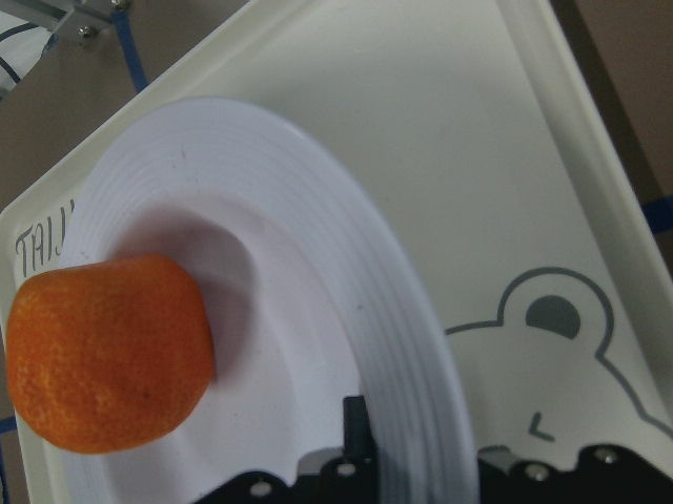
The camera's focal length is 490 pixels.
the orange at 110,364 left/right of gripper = left
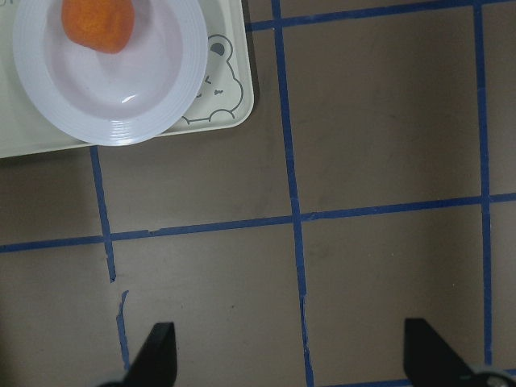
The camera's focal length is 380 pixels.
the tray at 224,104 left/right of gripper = left
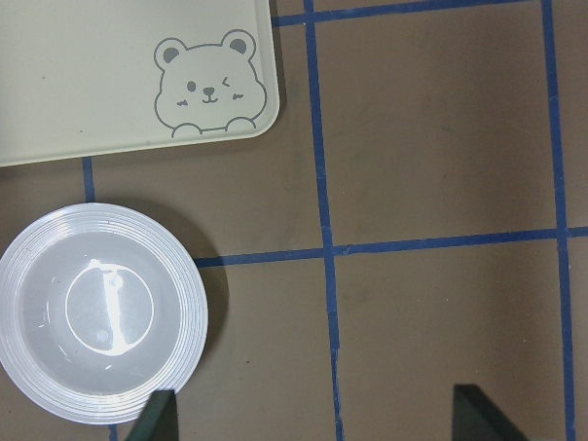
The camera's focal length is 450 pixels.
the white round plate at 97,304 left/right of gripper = left
